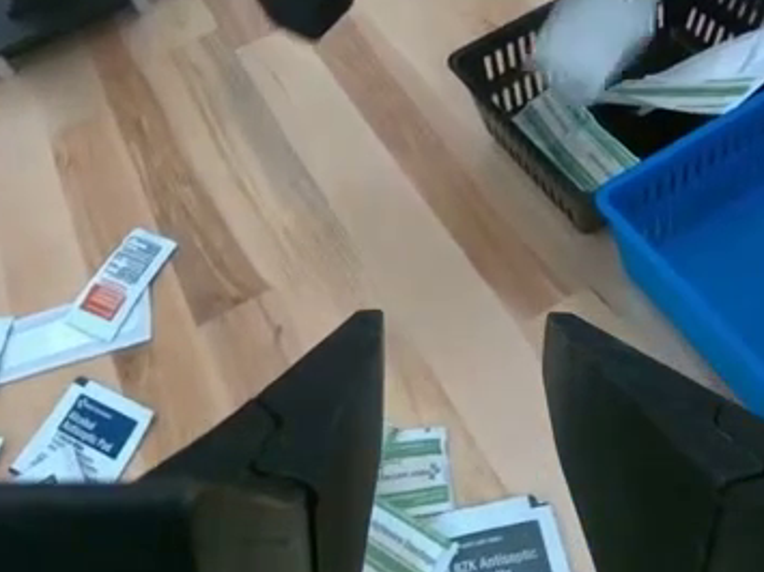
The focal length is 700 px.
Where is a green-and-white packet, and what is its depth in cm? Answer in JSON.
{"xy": [414, 461], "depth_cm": 28.7}
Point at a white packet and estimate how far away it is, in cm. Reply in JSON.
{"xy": [100, 312], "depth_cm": 35.7}
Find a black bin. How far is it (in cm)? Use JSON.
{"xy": [722, 1], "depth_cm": 36.4}
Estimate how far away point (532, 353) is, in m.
0.307
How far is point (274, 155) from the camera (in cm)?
40.1
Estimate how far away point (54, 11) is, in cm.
48.3
